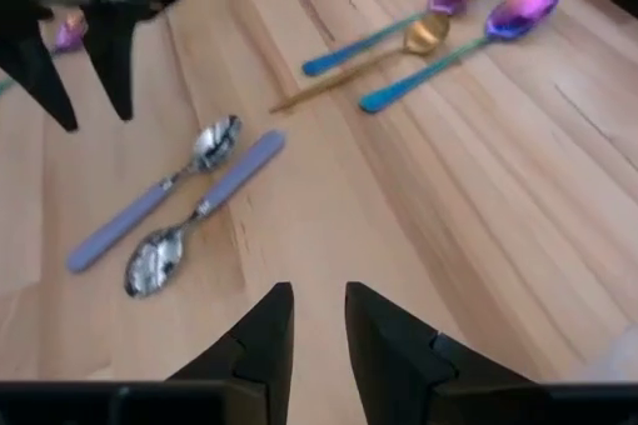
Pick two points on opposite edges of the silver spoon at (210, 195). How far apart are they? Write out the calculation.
Actual size ≈ 15.5 cm
Endpoints: (127, 293), (261, 137)
Apparent size = √((261 − 127)² + (293 − 137)²) = 206 px
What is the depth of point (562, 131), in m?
0.300
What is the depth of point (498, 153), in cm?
29.7
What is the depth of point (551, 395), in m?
0.039
